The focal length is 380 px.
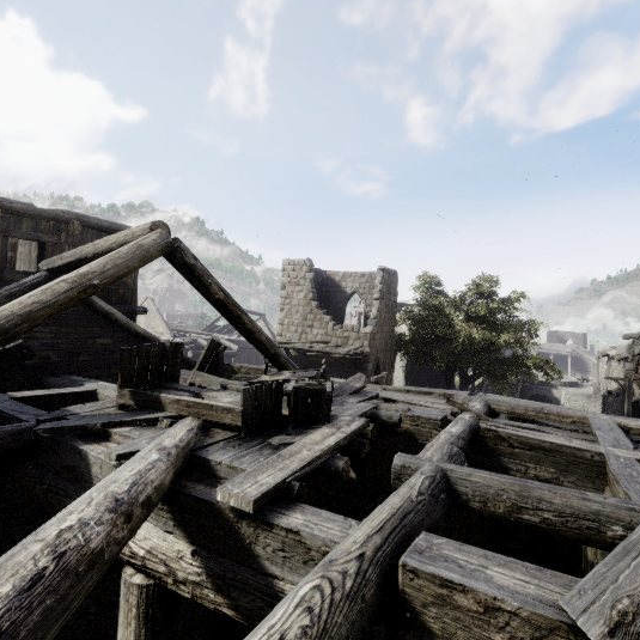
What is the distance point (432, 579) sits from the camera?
251cm

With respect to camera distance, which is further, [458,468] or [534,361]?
[534,361]

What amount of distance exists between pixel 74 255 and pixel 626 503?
32.9ft

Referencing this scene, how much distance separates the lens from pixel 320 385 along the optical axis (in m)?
5.05

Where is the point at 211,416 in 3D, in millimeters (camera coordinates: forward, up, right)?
(4818, -1185, -1339)

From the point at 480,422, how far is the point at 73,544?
574 centimetres

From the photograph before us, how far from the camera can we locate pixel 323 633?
78.7 inches

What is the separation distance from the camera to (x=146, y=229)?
676 cm

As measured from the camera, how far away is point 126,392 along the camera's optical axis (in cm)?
553

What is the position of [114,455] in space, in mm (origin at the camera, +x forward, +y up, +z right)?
(3974, -1355, -2075)

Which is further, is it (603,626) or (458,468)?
(458,468)

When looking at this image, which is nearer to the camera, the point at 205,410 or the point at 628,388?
the point at 205,410

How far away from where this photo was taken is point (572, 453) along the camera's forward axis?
5403 mm

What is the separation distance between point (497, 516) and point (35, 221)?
13.6 m

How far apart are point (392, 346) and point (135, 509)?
24967 millimetres

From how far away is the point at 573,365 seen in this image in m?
58.2

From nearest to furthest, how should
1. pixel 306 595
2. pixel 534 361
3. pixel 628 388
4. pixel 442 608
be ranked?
pixel 306 595 < pixel 442 608 < pixel 534 361 < pixel 628 388

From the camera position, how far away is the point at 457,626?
2436 millimetres

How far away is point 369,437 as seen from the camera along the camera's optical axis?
5.52m

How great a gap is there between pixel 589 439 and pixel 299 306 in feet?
59.9

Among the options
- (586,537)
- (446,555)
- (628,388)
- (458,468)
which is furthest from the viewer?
(628,388)

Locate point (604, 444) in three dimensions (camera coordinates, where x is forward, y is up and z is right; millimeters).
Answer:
(5587, -1769, 4080)

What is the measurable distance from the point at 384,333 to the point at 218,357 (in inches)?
719
